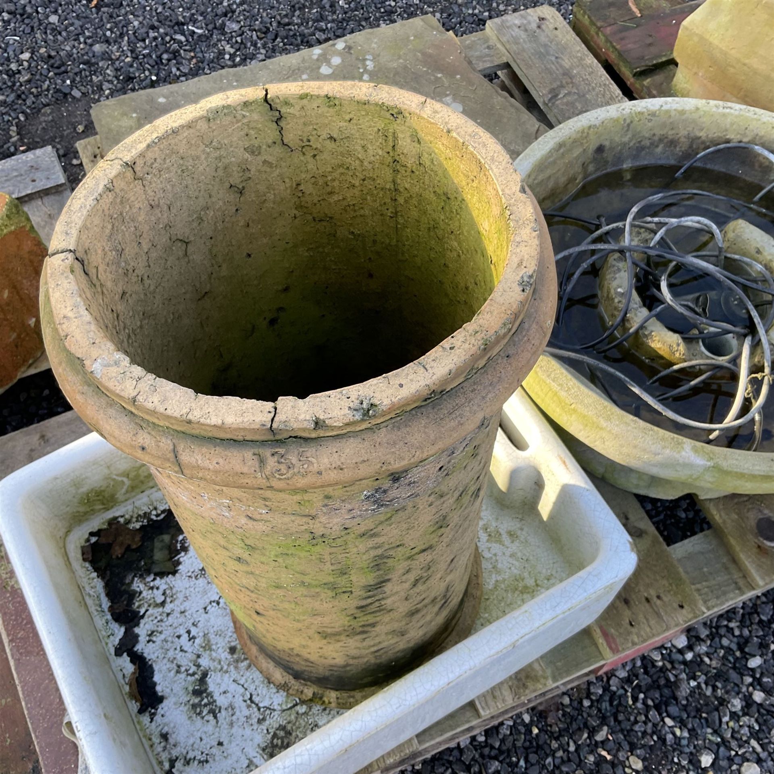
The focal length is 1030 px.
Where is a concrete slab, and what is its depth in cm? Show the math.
Position in the image: (348, 59)
Endpoints: (91, 109), (525, 109)
Span in pixels = 525 − 91 = 434 px
True span ≈ 60.8 cm
Distance = focal length × true span ÷ span in pixels = 1030 × 60.8 ÷ 434 = 144.3 cm
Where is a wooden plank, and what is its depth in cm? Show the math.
Position in the image: (646, 586)
Endpoints: (631, 494), (648, 645)
Span in pixels = √((648 − 631)² + (645 − 494)²) = 152 px
True span ≈ 16.3 cm
Distance = focal length × true span ÷ span in pixels = 1030 × 16.3 ÷ 152 = 110.5 cm
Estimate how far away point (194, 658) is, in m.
1.071
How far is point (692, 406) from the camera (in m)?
1.179
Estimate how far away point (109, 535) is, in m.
1.121
